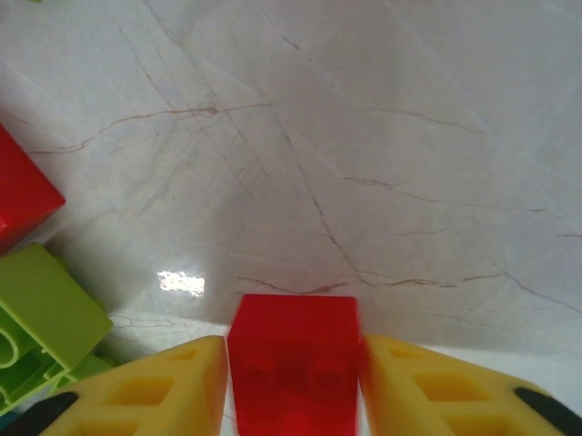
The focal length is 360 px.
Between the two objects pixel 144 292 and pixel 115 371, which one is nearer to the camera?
pixel 115 371

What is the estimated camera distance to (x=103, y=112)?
87mm

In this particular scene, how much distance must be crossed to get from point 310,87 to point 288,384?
0.069m

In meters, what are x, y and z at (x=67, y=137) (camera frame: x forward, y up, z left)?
(0.091, 0.021, 0.056)

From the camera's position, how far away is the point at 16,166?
0.089m

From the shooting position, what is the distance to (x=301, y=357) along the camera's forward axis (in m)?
0.082

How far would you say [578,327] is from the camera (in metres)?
0.092

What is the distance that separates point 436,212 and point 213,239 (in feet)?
0.187

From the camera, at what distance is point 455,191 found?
0.084 m

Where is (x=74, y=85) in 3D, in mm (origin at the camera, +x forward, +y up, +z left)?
(86, 33, 52)

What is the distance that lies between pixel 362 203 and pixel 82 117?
0.239 feet

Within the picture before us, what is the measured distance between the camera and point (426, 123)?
0.263ft

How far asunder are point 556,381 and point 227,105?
0.114 metres

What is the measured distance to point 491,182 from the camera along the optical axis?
0.083 m

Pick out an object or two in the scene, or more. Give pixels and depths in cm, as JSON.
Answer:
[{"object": "lime green brick", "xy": [40, 313], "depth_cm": 8.6}, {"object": "small red brick", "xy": [294, 360], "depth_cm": 8.2}]

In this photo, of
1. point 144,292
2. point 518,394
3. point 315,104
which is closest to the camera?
point 518,394

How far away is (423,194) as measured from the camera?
8.5 centimetres

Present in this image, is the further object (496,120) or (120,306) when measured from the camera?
(120,306)
